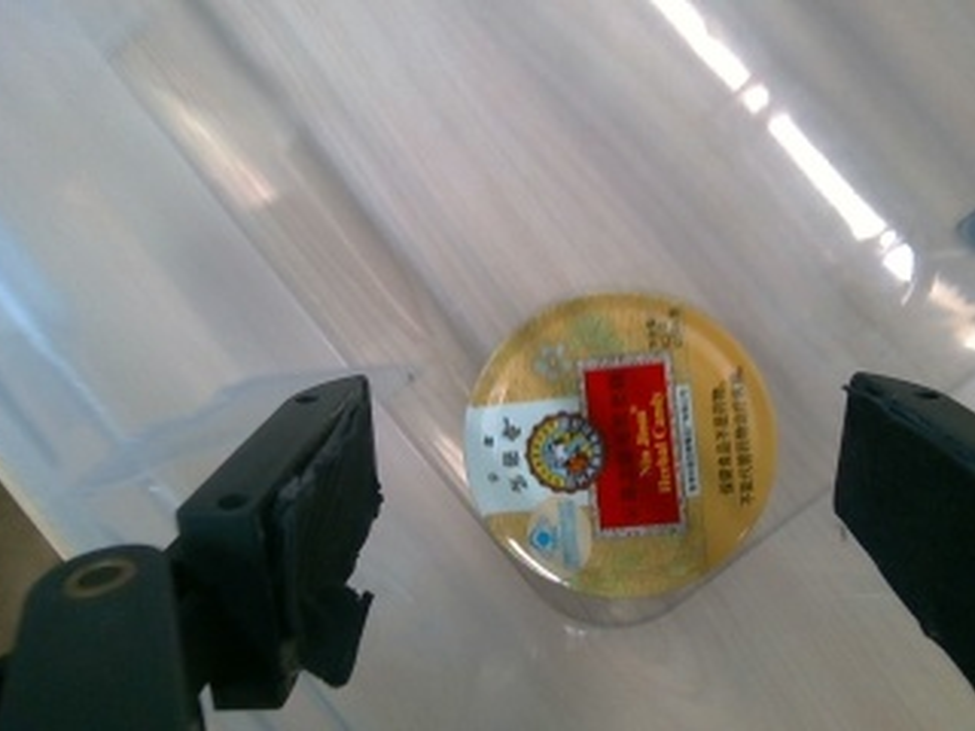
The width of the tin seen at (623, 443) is 68 millimeters.
